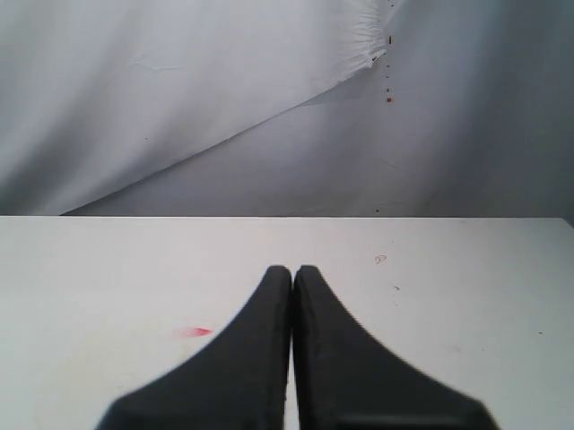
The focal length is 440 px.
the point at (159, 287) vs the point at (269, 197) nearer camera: the point at (159, 287)
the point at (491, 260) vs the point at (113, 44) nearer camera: the point at (491, 260)
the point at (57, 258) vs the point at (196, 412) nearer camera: the point at (196, 412)
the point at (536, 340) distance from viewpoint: 441 mm
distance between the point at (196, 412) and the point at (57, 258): 645 mm
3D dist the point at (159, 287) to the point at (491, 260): 427 mm
